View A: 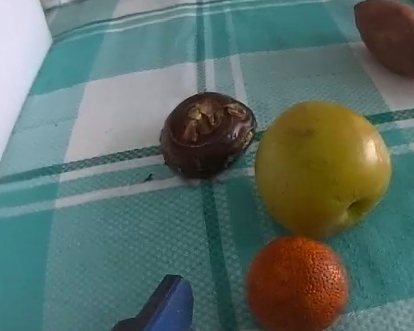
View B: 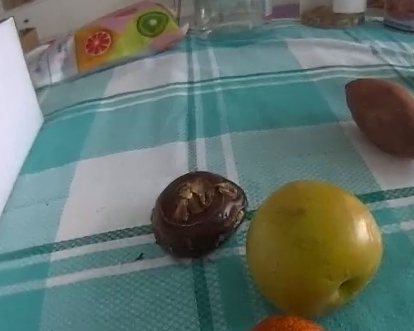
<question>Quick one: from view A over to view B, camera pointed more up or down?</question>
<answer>Up</answer>
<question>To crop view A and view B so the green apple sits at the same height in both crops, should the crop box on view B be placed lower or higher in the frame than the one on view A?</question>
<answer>Lower</answer>
